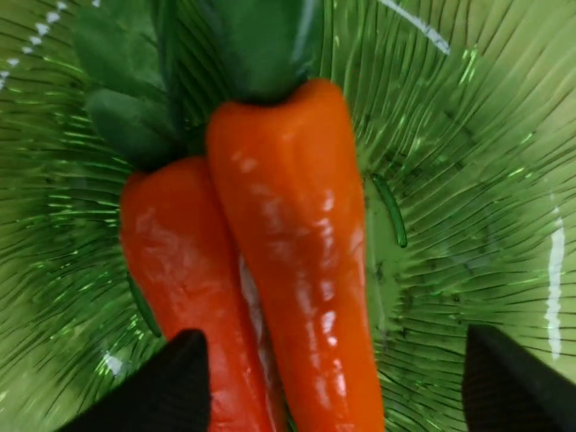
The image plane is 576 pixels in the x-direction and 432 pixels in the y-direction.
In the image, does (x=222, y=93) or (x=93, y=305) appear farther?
(x=93, y=305)

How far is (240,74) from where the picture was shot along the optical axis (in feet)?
0.473

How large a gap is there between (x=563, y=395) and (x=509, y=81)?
0.098m

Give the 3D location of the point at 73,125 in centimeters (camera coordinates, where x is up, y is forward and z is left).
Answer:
(3.0, 18.6, 7.1)

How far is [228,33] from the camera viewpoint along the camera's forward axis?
0.140 m

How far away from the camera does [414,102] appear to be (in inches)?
6.71

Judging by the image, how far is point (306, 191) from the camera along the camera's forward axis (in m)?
0.141

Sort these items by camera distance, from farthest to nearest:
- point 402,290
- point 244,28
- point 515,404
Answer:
point 402,290 > point 244,28 > point 515,404

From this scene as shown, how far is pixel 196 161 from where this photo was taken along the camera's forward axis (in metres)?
0.158

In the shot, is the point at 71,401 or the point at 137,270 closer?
the point at 137,270

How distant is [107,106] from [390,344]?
0.122m

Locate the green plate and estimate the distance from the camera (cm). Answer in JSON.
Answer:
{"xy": [521, 179], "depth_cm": 16.5}

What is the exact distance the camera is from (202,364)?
112mm

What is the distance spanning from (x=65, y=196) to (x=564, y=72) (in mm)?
165

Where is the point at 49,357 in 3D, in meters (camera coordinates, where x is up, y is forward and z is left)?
(-0.053, 0.208, 0.089)

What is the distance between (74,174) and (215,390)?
9.1 centimetres

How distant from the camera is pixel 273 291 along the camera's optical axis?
0.152m

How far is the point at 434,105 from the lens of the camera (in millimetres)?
168
